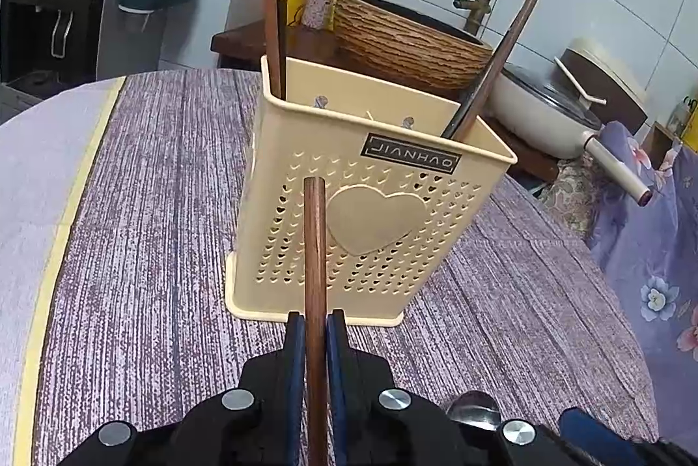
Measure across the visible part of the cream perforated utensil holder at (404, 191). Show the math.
True span: about 16.4 cm
Opposite edges: (351, 321), (393, 83)
Apparent span = sqrt((393 - 351)^2 + (321 - 83)^2) = 242 px
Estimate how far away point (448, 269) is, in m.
0.362
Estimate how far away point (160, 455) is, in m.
0.066
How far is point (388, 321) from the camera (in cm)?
28.9
